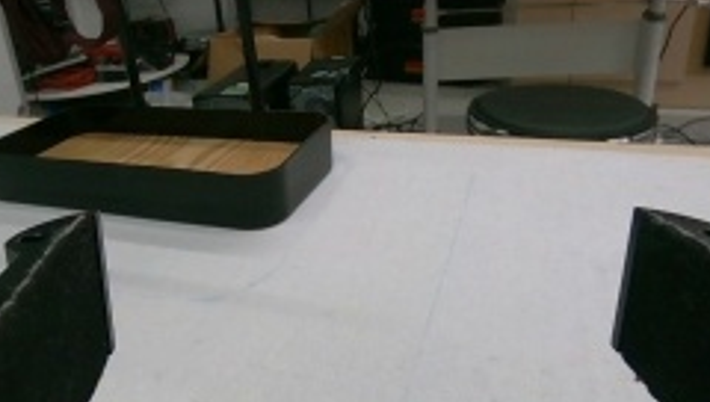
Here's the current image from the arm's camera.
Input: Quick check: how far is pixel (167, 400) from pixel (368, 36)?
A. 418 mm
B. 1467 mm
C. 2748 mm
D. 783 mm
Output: C.
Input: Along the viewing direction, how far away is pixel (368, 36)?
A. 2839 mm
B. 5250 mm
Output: A.
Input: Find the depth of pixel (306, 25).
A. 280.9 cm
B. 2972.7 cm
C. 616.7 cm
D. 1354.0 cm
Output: A.
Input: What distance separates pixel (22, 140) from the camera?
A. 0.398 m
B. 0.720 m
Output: A.
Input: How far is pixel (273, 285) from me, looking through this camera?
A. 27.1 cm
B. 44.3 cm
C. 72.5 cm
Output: A.
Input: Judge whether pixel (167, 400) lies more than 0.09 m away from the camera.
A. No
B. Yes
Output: B.
